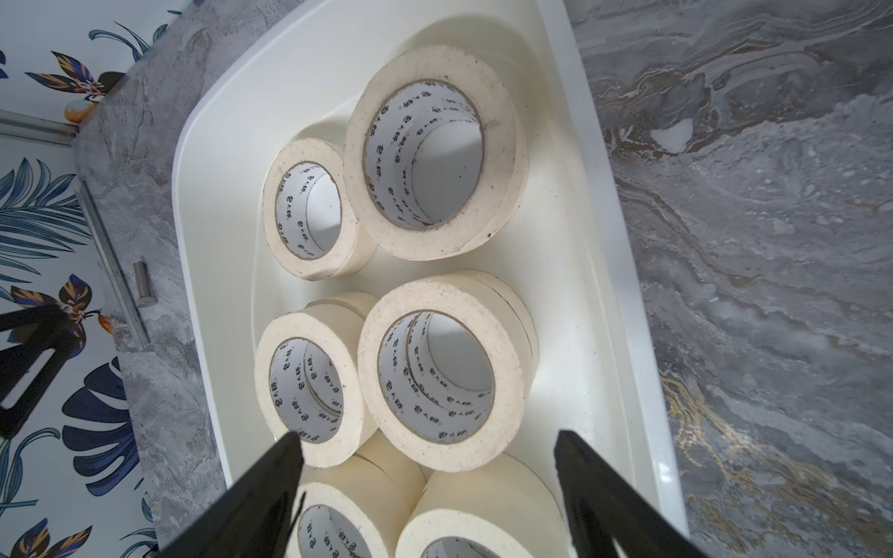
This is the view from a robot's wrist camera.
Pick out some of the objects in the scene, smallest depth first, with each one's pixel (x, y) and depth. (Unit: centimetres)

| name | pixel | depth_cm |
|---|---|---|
| masking tape roll | [500, 508] | 20.2 |
| masking tape roll | [365, 189] | 20.8 |
| white plastic tray | [566, 252] | 22.4 |
| masking tape roll | [361, 506] | 23.9 |
| masking tape roll | [447, 363] | 27.3 |
| masking tape roll | [306, 383] | 30.0 |
| masking tape roll | [312, 228] | 32.4 |
| small metal cylinder | [145, 298] | 45.5 |
| metal strip | [120, 286] | 48.4 |

